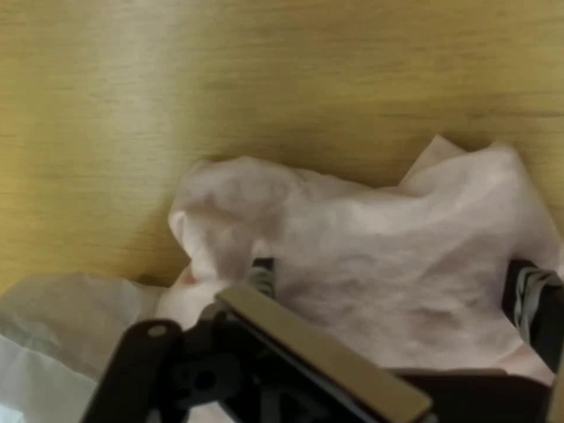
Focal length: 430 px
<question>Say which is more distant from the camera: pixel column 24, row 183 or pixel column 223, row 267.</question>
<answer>pixel column 24, row 183</answer>
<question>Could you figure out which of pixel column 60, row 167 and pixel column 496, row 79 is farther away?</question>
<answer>pixel column 60, row 167</answer>
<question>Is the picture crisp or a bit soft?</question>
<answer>The picture is a bit soft, with fine detail looking slightly blurred.</answer>
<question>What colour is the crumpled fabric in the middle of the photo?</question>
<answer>Pale pink</answer>
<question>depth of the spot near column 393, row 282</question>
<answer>around 16.9 centimeters</answer>
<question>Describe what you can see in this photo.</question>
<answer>A crumpled pale pink cloth lies on a yellowish-brown surface with a wood grain. Black gripper parts reach in from the bottom and right, with a tan strip across the front of them. Some whitish, thin-looking material is at the lower left.</answer>
